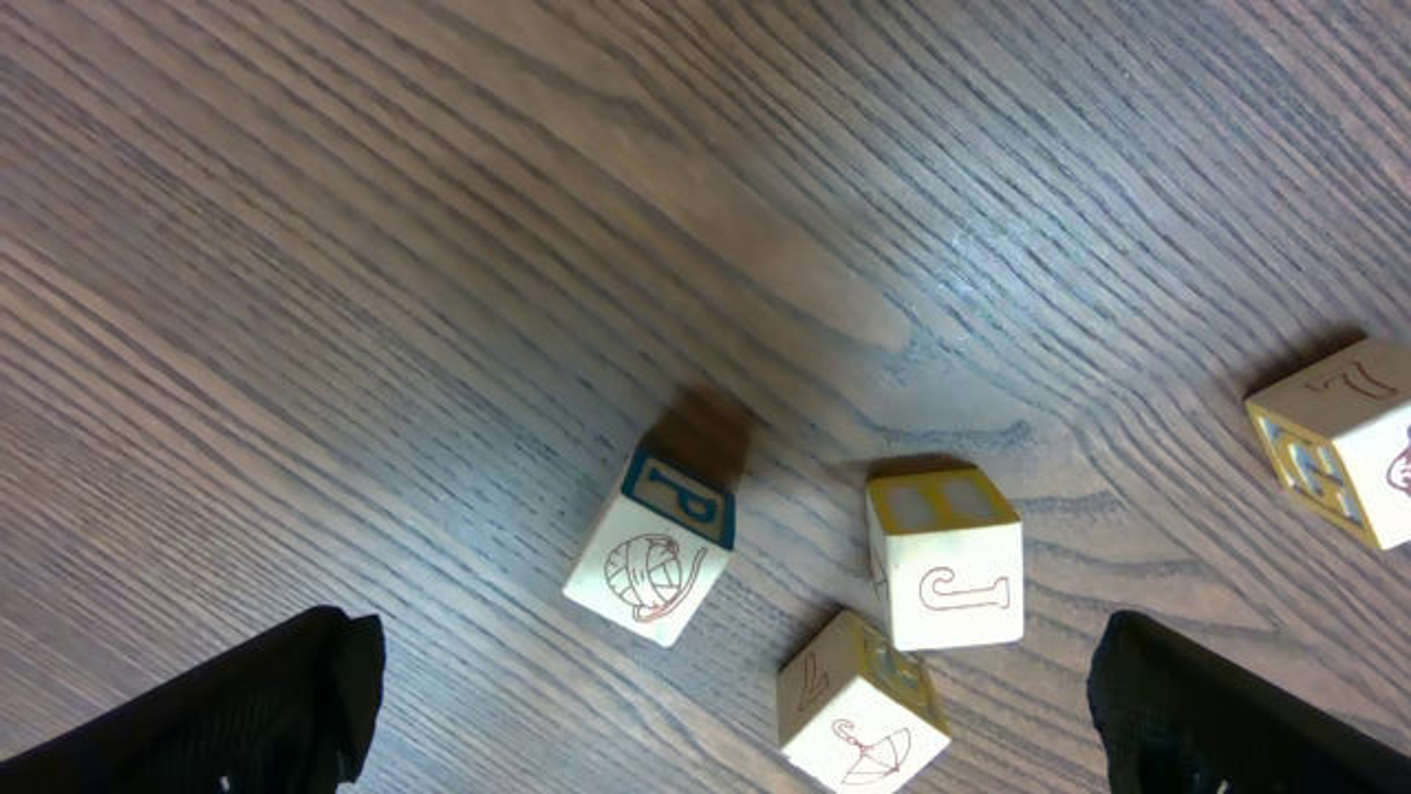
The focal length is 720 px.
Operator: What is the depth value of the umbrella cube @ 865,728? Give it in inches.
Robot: 6.8 inches
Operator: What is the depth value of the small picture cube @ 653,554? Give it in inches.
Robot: 6.4 inches
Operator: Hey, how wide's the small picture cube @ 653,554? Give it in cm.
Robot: 2.9 centimeters
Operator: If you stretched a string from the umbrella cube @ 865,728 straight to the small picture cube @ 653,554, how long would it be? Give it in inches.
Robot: 2.7 inches
